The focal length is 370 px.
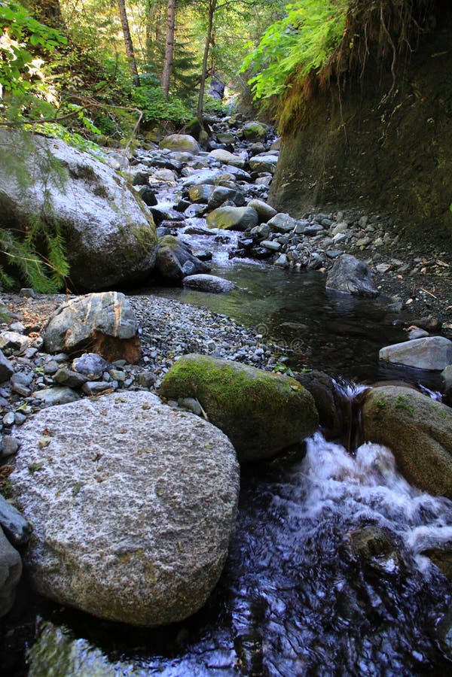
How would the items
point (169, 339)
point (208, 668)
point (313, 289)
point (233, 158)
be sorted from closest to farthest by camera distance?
point (208, 668)
point (169, 339)
point (313, 289)
point (233, 158)

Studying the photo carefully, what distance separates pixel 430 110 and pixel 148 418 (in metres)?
8.31

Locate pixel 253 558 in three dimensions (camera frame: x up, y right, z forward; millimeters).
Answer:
(-1440, 180, 2445)

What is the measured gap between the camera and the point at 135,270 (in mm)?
5969

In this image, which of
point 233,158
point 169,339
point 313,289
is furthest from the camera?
point 233,158

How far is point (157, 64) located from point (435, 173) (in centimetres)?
2001

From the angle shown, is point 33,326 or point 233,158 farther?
point 233,158

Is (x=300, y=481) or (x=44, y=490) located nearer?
(x=44, y=490)

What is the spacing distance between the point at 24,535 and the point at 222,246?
8810 mm

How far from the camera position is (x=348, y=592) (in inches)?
90.2

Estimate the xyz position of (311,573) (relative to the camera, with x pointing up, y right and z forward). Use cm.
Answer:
(-151, 55, 240)

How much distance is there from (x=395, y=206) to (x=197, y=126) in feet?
55.7

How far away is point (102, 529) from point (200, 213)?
37.2ft

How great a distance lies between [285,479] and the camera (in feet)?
10.4

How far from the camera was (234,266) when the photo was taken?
349 inches

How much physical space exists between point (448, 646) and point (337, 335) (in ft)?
13.1

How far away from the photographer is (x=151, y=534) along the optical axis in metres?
1.91

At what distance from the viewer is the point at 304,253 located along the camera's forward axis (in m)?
9.19

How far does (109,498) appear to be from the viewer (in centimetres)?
206

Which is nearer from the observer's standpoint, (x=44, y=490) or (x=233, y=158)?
(x=44, y=490)

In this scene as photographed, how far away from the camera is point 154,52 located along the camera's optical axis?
20203mm

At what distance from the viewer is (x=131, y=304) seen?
5.05 m

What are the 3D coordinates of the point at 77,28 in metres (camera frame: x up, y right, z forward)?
(3.45, -1.65, 4.17)
